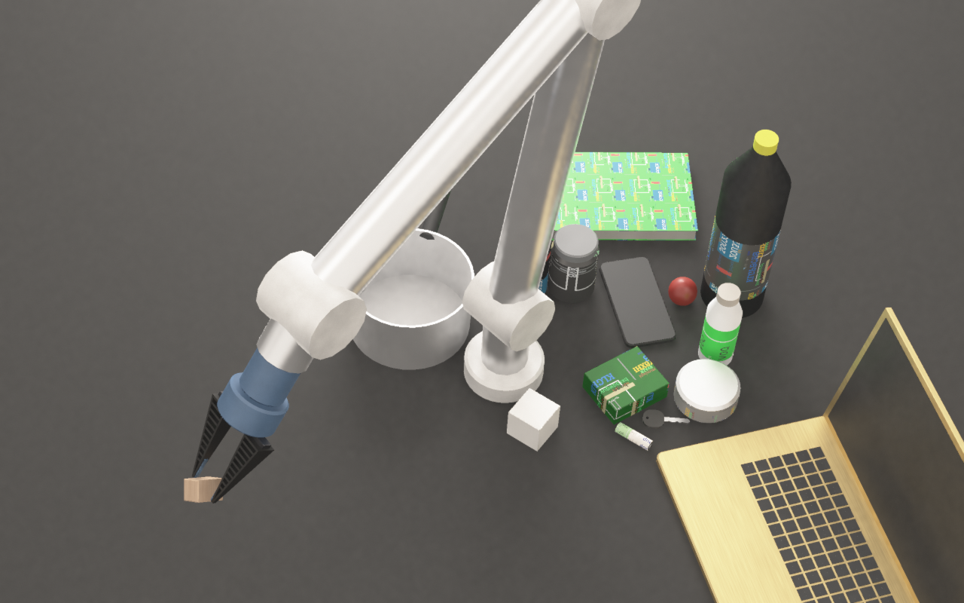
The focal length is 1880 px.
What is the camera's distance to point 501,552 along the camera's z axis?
2338 millimetres

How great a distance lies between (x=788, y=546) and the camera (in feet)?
7.695

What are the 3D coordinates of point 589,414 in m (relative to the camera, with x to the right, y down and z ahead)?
(0.141, 0.149, 2.475)

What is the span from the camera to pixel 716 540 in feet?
7.700

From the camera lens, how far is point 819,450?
2438 millimetres

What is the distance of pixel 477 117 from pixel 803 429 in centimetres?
71.3

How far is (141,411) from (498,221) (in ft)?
1.900

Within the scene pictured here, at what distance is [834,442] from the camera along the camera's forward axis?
2448 mm

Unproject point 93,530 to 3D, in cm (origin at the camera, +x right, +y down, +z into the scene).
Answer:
(-48.2, 28.4, 233.6)

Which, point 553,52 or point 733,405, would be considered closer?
point 553,52

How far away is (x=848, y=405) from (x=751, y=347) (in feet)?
0.621

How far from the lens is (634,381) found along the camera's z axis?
2472 mm

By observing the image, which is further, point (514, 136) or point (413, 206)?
point (514, 136)

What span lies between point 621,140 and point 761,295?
1.191 ft

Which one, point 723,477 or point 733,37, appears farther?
point 733,37

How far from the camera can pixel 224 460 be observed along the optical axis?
2409 millimetres

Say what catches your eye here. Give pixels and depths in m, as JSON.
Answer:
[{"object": "book", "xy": [630, 196], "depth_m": 2.693}, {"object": "bottle", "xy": [721, 325], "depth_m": 2.461}]

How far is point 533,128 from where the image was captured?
85.95 inches
